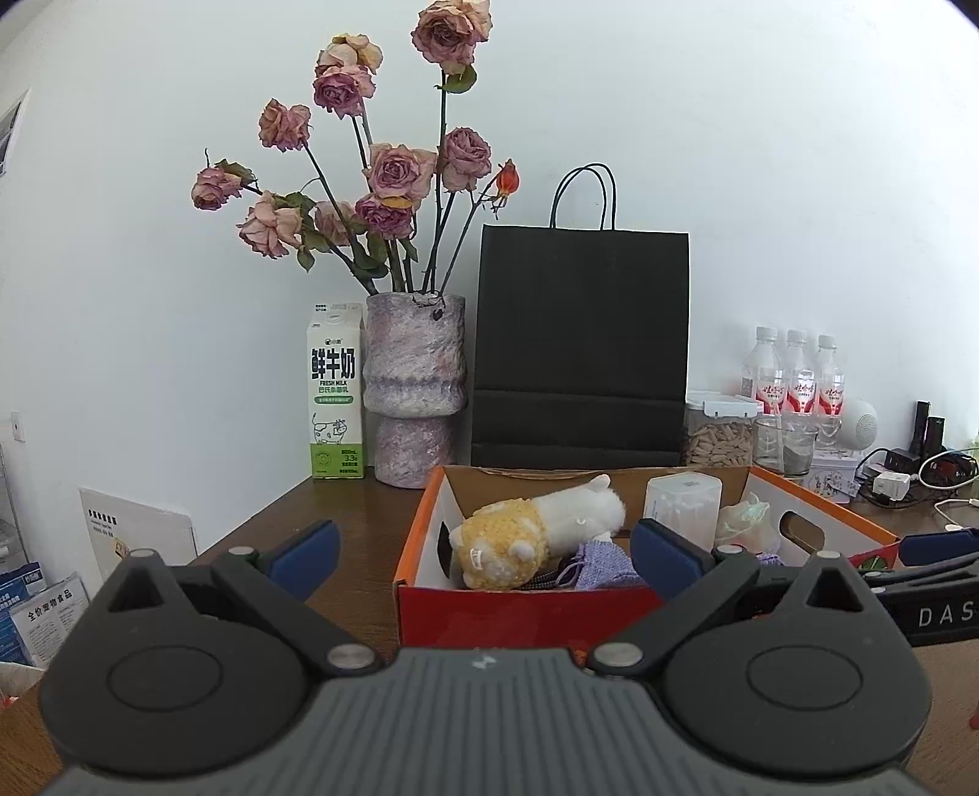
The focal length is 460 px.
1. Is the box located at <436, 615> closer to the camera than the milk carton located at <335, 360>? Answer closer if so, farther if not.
closer
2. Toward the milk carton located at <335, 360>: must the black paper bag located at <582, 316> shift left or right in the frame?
left
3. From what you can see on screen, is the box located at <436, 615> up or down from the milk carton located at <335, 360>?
down
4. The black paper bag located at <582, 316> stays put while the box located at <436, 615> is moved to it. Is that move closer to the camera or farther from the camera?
farther
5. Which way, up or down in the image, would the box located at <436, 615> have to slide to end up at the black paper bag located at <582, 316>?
up
